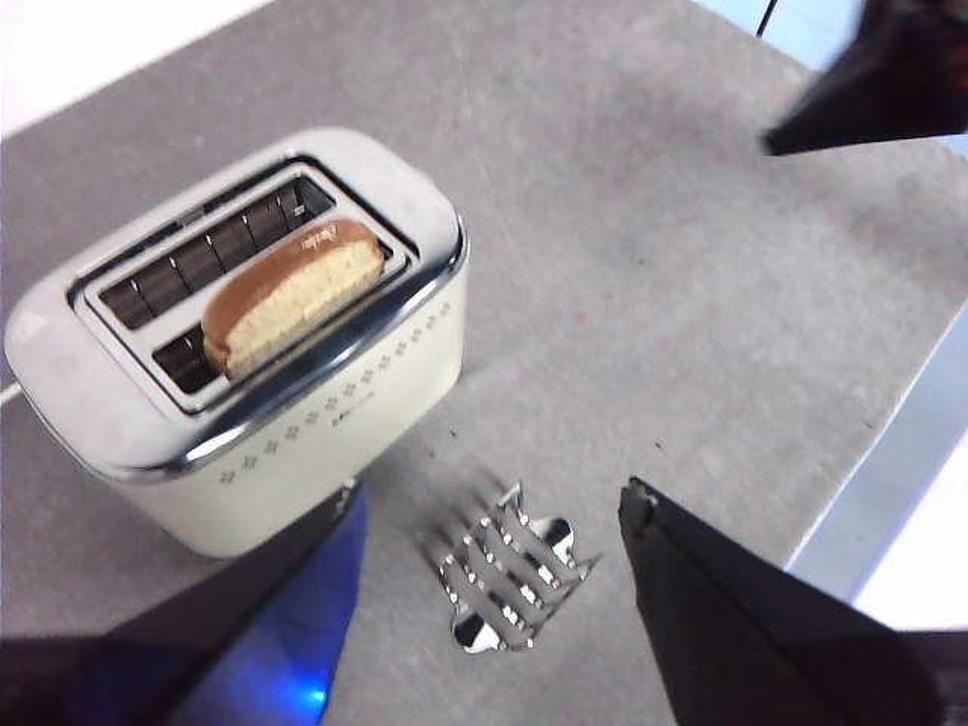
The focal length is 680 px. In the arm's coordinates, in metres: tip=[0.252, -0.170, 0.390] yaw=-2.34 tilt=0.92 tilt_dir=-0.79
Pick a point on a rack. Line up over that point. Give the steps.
Rack: pixel (507, 587)
Where the gripper would land: (477, 709)
Error right in the picture ≈ 0.021 m
Error up in the picture ≈ 0.077 m
Picture right, in the arm's axes = (cos(yaw), sin(yaw)) = (cos(-2.34), sin(-2.34)) = (-0.696, -0.718)
Picture up, in the arm's axes = (-sin(yaw), cos(yaw)) = (0.718, -0.696)
Move = error right × picture right + error up × picture up = 0.021 × (-0.696, -0.718) + 0.077 × (0.718, -0.696) = (0.041, -0.069) m
Target = tip + move = (0.252, -0.170) + (0.041, -0.069) = (0.293, -0.239) m
Length of the move = √(0.041² + (-0.069)²) = 0.080 m
Already lined up (within 0.02 m)? 0.080 ≥ 0.02, so no
